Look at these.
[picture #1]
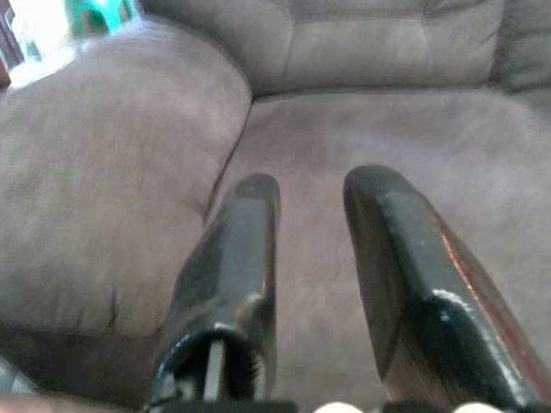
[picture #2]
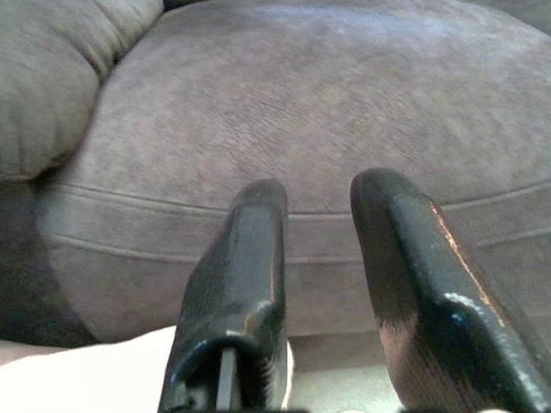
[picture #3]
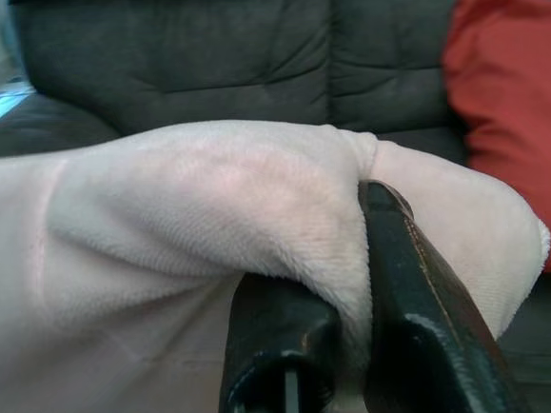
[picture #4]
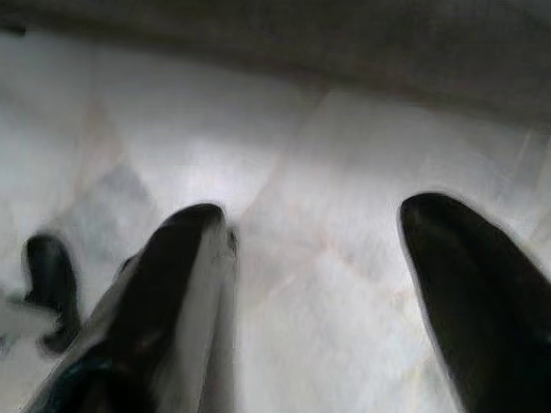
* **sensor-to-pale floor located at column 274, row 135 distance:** 61 cm
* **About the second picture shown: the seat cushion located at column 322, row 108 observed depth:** 30 cm
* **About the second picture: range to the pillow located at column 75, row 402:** 27 cm
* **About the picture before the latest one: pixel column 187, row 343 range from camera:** 9 cm
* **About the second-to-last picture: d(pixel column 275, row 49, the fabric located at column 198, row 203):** 81 cm
